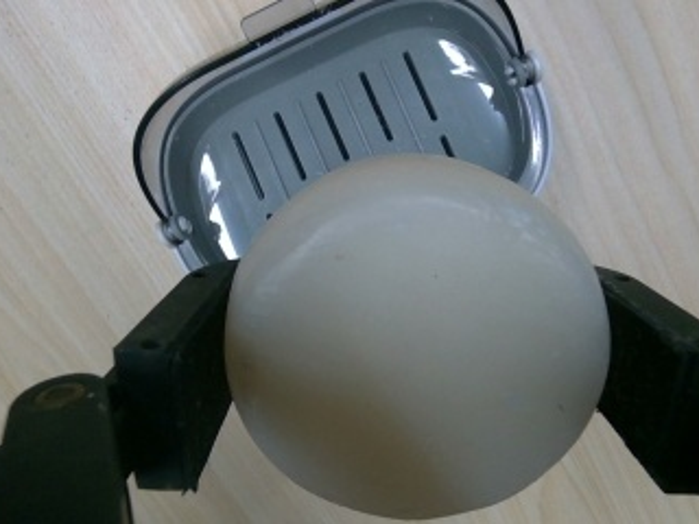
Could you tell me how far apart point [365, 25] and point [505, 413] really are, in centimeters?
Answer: ~14.9 centimeters
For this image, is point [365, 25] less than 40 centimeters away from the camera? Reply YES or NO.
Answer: YES
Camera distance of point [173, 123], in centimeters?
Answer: ~18.2 centimeters
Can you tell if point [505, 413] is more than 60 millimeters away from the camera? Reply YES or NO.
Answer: YES
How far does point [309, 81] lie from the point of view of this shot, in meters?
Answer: ~0.182 meters
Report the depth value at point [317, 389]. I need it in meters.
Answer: ~0.078 meters
